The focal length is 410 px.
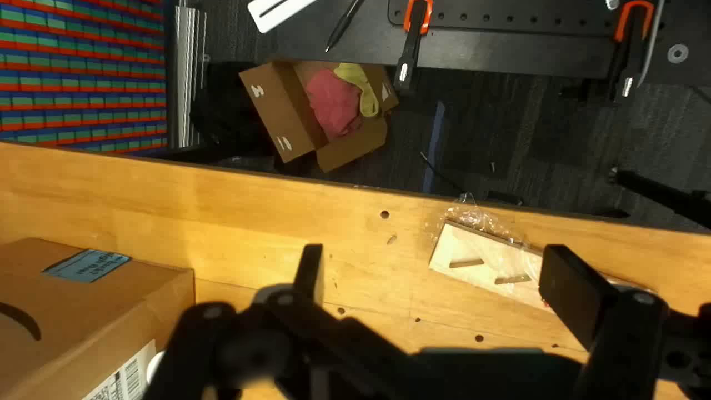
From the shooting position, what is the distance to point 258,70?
1.230 metres

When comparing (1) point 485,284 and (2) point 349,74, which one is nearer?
(1) point 485,284

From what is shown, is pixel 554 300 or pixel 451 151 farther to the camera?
pixel 451 151

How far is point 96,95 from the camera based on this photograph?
3.725 ft

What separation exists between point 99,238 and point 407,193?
1.332 feet

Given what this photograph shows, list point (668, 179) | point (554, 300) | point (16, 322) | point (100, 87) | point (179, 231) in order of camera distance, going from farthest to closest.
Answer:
point (668, 179), point (100, 87), point (179, 231), point (16, 322), point (554, 300)

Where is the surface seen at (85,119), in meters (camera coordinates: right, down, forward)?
(-0.743, -0.229, 1.115)

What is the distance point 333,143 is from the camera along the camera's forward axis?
1264 mm

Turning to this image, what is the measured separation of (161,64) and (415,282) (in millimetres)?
1296

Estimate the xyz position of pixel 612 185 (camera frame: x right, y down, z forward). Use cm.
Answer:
(81.0, -5.6, 129.8)

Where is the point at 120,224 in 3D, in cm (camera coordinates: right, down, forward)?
(-30.3, 2.8, 52.1)

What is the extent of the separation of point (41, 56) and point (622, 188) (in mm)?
1649

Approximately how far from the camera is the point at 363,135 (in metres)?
1.211

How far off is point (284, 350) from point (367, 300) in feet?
1.200

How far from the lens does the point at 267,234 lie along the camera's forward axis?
1.568 ft

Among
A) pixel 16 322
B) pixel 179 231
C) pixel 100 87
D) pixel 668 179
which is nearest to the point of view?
pixel 16 322

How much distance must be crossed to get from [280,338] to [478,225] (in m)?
0.344

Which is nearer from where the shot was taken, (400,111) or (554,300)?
(554,300)

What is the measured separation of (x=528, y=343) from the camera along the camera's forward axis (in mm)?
441

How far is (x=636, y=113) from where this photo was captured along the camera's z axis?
1234 mm

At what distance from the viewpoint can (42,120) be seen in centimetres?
99.5

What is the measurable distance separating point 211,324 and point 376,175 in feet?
4.465

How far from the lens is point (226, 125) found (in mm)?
1355
